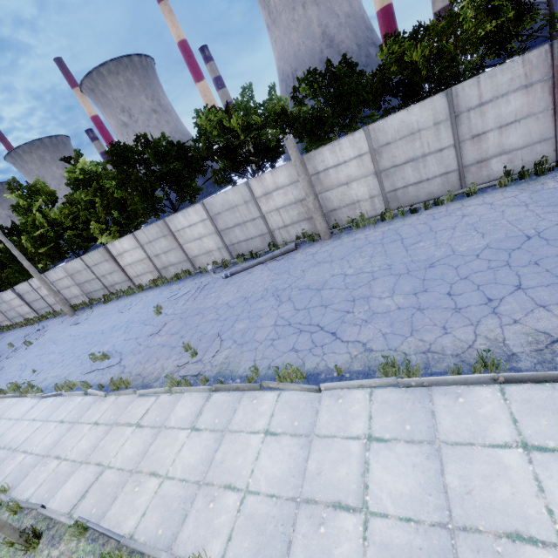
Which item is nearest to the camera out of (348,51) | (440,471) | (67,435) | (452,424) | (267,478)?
(440,471)

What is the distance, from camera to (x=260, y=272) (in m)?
13.1

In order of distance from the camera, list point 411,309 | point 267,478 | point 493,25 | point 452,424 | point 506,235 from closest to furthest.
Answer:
point 452,424, point 267,478, point 411,309, point 506,235, point 493,25

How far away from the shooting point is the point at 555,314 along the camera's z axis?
16.5 ft

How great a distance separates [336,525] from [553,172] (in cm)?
1243

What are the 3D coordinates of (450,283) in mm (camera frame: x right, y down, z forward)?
(4238, 119, 6902)

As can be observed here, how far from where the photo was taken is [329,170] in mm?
12414

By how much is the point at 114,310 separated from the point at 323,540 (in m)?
18.6

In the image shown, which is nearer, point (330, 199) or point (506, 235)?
point (506, 235)

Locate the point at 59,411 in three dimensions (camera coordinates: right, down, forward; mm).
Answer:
(-7651, 4639, 9734)

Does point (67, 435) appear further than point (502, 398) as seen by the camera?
Yes

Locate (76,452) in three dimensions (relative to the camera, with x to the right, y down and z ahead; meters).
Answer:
(-5.42, 4.62, 7.45)

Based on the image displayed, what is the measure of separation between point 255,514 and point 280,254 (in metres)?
10.5

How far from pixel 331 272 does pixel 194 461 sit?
693cm

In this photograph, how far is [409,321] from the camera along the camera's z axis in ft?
21.0

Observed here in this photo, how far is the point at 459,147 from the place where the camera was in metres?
10.5

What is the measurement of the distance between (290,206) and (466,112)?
7622mm

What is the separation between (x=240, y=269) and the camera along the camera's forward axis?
14.0m

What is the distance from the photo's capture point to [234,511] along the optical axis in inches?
176

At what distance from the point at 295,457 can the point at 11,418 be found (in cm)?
1255

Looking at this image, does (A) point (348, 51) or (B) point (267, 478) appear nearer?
(B) point (267, 478)

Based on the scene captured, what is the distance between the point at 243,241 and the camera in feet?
51.8

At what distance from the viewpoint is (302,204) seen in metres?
13.6
